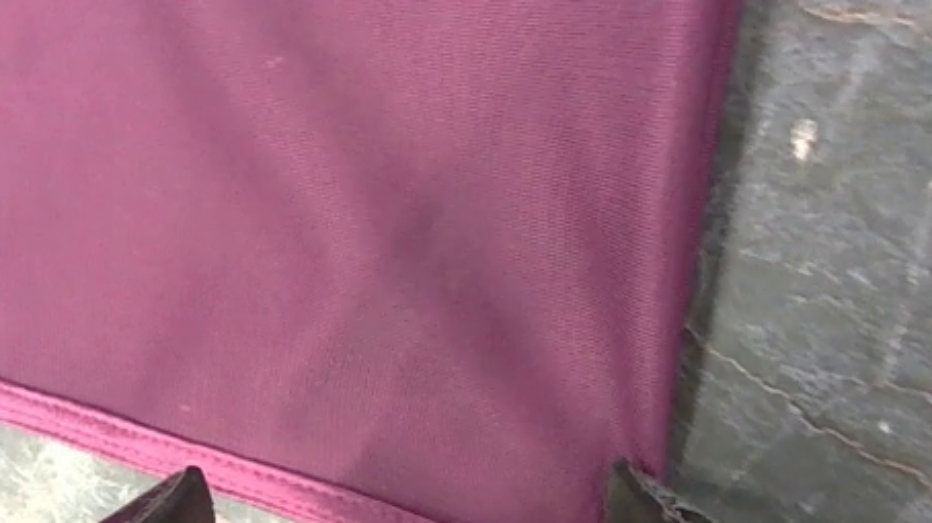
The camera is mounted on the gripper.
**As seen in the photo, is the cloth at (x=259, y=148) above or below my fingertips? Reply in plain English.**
In the photo, the cloth at (x=259, y=148) is above the fingertips.

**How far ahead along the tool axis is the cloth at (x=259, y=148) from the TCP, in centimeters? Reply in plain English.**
The cloth: 6.9 cm.

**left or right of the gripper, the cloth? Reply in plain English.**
My answer: left.

